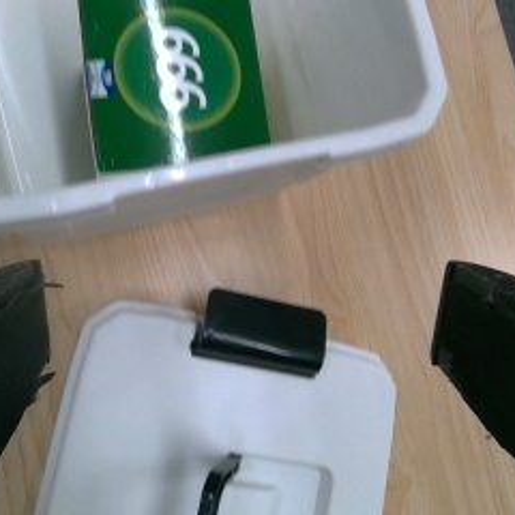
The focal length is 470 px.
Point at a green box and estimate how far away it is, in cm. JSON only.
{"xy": [170, 48], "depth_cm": 19.2}
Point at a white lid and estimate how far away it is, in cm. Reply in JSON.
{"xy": [164, 408], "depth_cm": 23.0}
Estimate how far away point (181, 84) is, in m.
0.19
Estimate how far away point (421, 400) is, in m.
0.29
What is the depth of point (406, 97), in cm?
16.9
